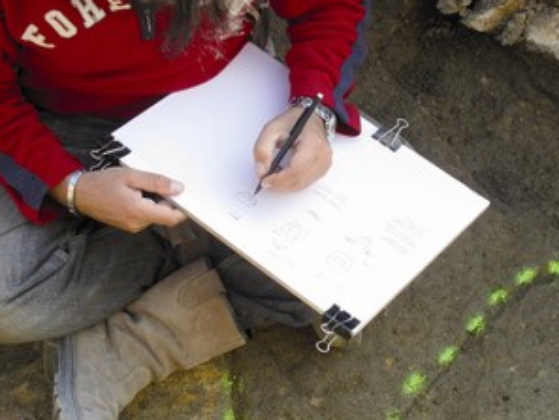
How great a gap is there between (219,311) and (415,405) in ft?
1.56

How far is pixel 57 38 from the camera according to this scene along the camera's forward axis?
7.49 ft

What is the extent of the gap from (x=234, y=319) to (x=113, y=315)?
0.84 ft

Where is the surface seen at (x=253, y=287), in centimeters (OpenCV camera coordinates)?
(-6, 17, 261)

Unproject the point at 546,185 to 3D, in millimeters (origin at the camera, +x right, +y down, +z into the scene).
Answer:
(685, -62, 2974)

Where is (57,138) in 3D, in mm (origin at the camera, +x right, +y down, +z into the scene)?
(-463, -150, 2487)

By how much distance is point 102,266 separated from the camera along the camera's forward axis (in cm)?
255

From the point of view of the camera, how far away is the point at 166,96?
2.47 metres

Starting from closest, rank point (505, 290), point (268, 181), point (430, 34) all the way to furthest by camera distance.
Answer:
point (268, 181), point (505, 290), point (430, 34)

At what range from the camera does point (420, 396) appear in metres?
2.58

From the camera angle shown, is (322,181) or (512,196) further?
(512,196)

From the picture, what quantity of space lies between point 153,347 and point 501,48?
129cm

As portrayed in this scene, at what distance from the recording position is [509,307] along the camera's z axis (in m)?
2.70

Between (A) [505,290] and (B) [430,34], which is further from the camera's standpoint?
(B) [430,34]

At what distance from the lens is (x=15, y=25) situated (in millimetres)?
2241

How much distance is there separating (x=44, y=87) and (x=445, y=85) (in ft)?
3.76

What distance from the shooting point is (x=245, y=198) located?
233 centimetres

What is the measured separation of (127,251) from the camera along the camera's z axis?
8.50 feet

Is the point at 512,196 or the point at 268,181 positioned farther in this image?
the point at 512,196

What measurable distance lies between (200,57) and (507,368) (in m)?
0.97

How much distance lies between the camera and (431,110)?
308 cm

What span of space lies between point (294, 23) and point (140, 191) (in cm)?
53

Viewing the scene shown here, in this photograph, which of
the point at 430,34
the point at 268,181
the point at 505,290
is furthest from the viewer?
the point at 430,34
